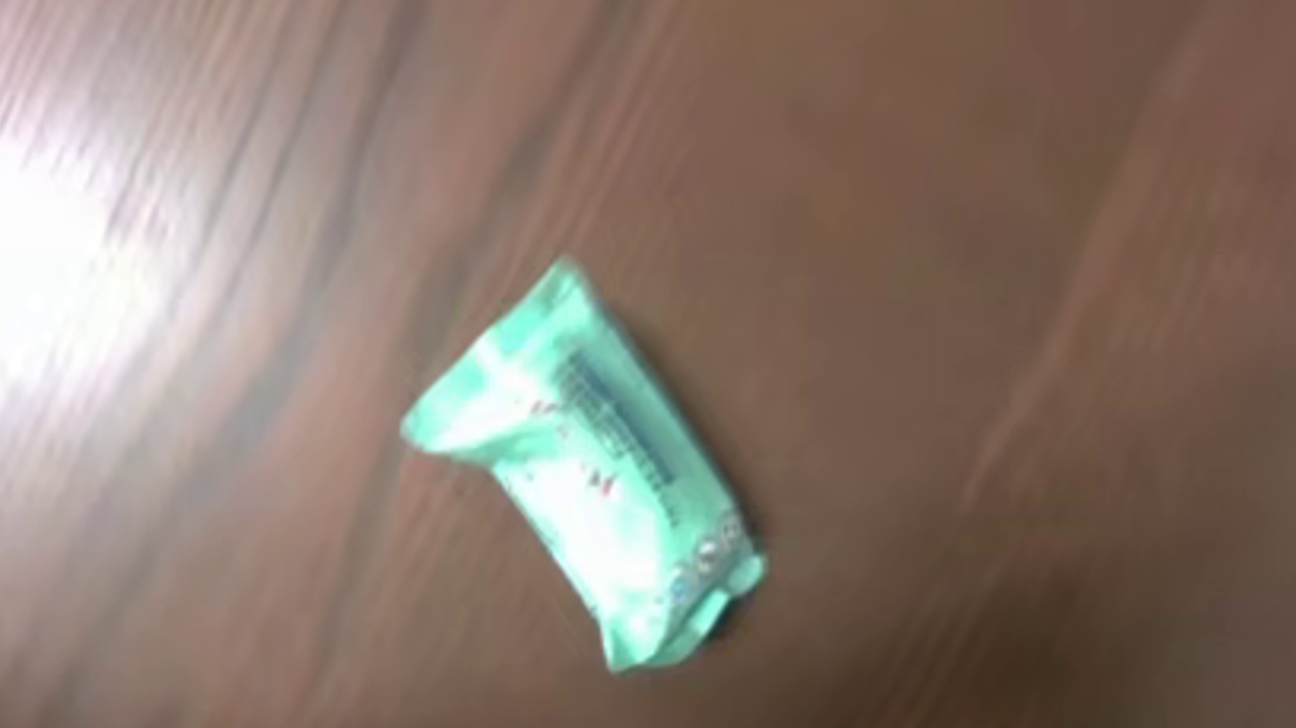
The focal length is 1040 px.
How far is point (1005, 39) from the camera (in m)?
0.362
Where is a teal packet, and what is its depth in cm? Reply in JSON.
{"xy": [551, 411], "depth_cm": 30.3}
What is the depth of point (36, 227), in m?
0.324
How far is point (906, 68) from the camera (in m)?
0.358
